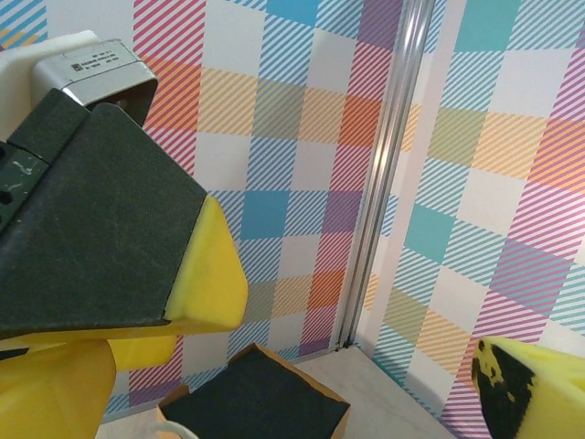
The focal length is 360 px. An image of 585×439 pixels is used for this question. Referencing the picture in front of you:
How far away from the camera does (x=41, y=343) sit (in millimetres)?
71

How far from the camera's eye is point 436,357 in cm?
64.7

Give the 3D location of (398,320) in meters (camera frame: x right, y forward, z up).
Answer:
(0.222, 0.716, -0.200)

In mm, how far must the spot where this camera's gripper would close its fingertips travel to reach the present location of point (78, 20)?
470

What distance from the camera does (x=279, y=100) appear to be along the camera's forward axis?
56.2cm

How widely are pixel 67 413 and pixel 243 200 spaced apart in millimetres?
518

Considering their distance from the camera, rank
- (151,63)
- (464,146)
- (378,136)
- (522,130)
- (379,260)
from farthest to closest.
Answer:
(379,260) > (378,136) > (464,146) > (522,130) > (151,63)

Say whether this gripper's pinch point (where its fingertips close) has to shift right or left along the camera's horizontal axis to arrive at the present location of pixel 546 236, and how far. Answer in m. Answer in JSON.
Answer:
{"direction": "right", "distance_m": 0.356}

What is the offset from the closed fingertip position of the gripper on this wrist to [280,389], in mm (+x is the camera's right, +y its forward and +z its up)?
(-15, 485, -237)

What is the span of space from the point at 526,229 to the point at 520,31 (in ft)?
0.929

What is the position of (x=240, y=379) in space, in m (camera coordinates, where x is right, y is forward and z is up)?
(-0.077, 0.584, -0.258)

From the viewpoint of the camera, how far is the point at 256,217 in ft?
2.004

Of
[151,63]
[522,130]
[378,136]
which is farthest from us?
[378,136]

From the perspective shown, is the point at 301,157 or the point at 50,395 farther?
the point at 301,157

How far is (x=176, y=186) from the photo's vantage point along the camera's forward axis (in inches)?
3.50

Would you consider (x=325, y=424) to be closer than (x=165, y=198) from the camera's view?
No

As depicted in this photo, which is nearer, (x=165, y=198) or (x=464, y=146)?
(x=165, y=198)

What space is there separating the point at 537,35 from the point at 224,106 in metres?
0.448

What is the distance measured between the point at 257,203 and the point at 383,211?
10.90 inches

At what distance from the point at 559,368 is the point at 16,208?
0.367 ft

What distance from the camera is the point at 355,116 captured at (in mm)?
650

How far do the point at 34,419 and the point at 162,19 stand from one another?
0.489 meters

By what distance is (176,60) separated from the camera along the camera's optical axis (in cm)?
46.9

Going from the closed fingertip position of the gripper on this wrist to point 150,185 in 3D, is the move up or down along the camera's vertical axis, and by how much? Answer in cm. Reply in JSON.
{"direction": "up", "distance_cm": 4.3}

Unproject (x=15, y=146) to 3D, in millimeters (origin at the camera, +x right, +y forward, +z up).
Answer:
(-57, 74, 15)

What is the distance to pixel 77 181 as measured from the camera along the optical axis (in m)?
0.075

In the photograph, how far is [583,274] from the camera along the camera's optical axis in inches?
18.15
